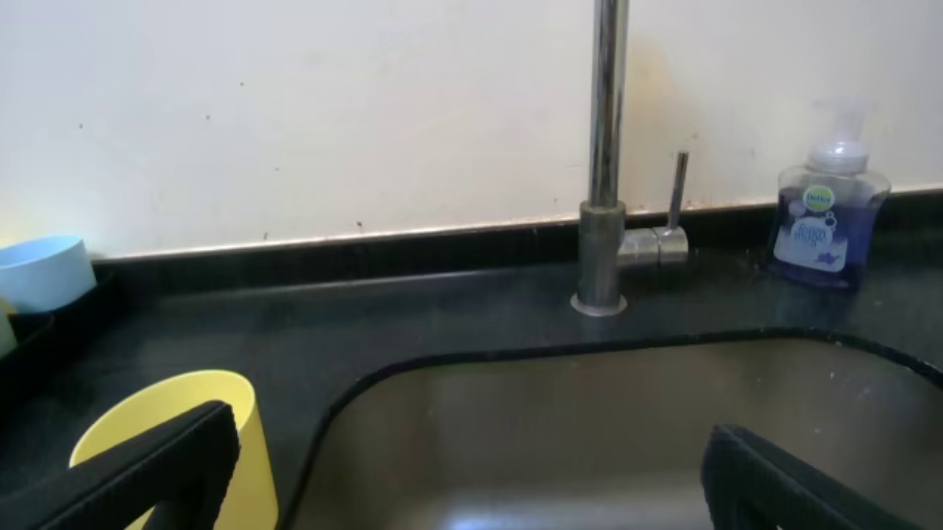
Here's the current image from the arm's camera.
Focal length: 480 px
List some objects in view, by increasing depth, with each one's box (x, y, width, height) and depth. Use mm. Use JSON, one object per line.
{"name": "metal faucet", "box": [570, 0, 118, 317], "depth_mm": 385}
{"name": "black tray", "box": [0, 274, 125, 141], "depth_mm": 397}
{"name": "purple soap bottle", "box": [768, 102, 122, 187], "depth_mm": 397}
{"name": "metal sink", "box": [292, 340, 651, 190], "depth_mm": 410}
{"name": "light blue cup", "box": [0, 236, 96, 76], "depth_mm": 419}

